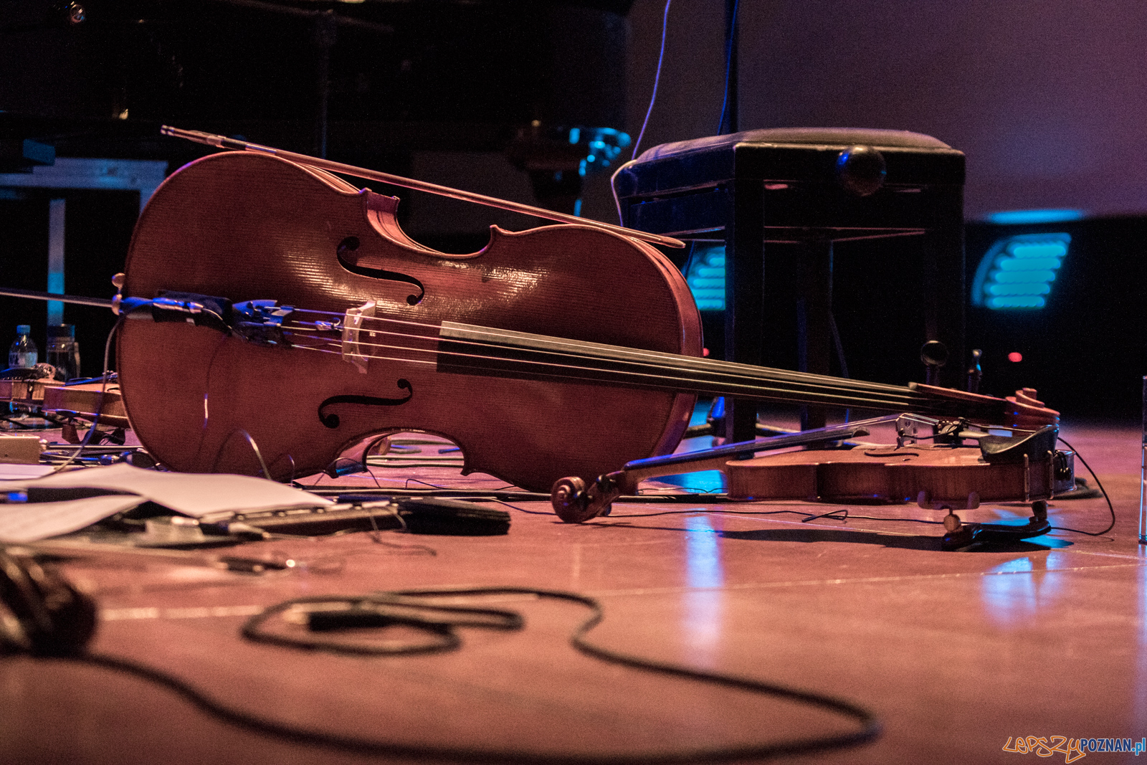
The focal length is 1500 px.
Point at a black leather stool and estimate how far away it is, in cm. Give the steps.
Pixel: (808, 217)
Edge pixels: (619, 196), (963, 252)
Size in the image = √((963 - 619)² + (252 - 196)²) = 349 px
Actual size ≈ 52.6 cm
Depth = focal length × actual size / size in the image = 1500 × 52.6 / 349 = 226.1 cm
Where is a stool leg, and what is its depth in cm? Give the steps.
Pixel: (745, 296)
Edge pixels: (740, 441), (747, 179)
Size in the image = √((747 - 740)² + (441 - 179)²) = 262 px
Actual size ≈ 38.9 cm
Depth = focal length × actual size / size in the image = 1500 × 38.9 / 262 = 222.7 cm
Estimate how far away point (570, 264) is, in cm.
200.1
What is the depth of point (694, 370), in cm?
187.0
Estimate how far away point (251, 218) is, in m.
2.06
